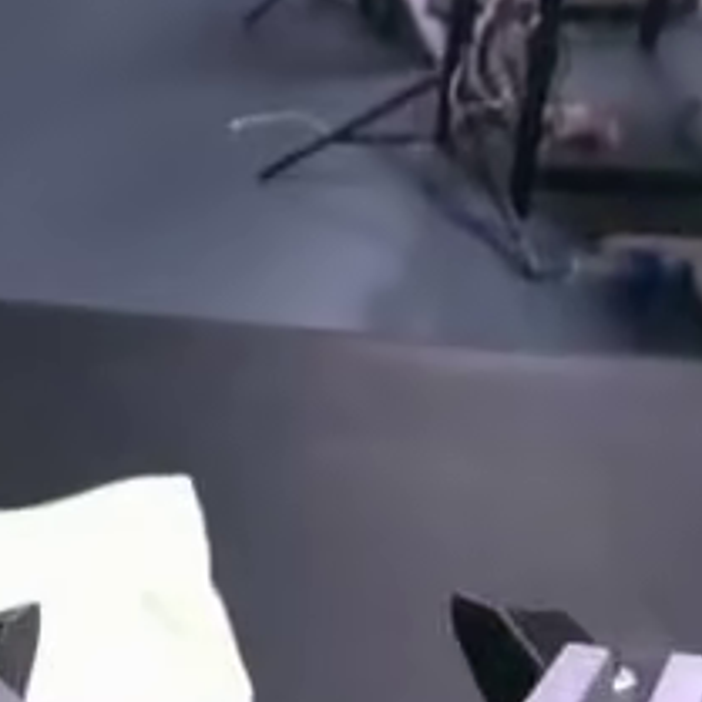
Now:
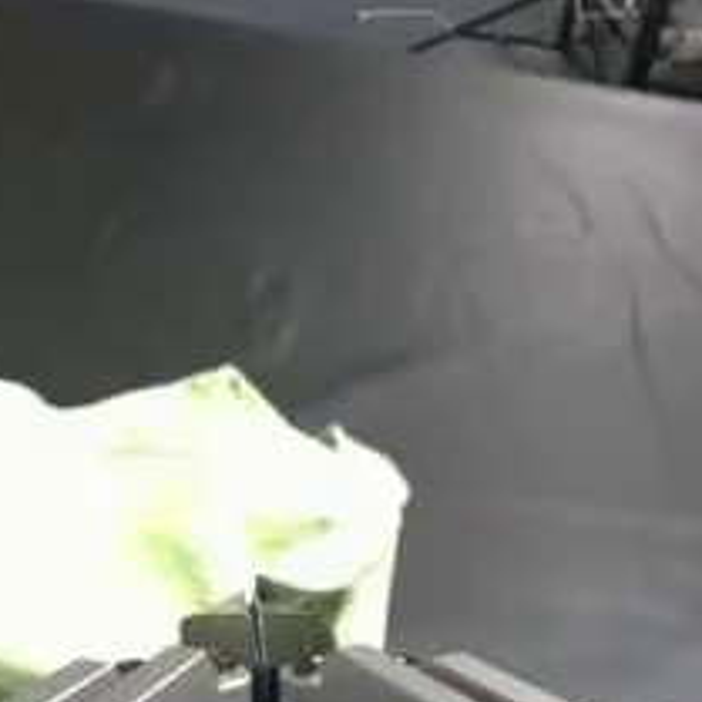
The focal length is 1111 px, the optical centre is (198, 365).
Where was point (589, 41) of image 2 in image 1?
[469, 133]
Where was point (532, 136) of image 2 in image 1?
[465, 473]
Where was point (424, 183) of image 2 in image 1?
[311, 607]
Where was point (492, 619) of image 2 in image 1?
out of view
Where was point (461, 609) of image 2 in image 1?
out of view
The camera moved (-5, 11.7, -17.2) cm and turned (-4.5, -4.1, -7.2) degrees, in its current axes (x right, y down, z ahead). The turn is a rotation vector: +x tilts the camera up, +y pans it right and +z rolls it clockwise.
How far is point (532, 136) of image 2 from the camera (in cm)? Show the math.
Same point in image 1: (465, 473)
Lens distortion: small
With the camera's turn undone = (465, 473) rotated by (4.5, 4.1, 7.2) degrees = (538, 425)
Shift in y = 425 - 136 = 289 px
Pixels from centre = 425 - 365 = 60 px
Depth = (focal length * move down - pixels from centre * move ahead) / shift = (1111 * 11.7 - 60 * (-17.2)) / 289 = (12998.7 - (-1032)) / 289 = 14030.7 / 289 = 48.5 cm
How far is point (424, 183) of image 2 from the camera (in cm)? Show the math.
Same point in image 1: (311, 607)
Lens distortion: small
With the camera's turn undone = (311, 607) rotated by (4.5, 4.1, 7.2) degrees = (364, 536)
Shift in y = 536 - 183 = 353 px
Pixels from centre = 536 - 365 = 171 px
Depth = (focal length * move down - pixels from centre * move ahead) / shift = (1111 * 11.7 - 171 * (-17.2)) / 353 = (12998.7 - (-2941.2)) / 353 = 15939.9 / 353 = 45.2 cm
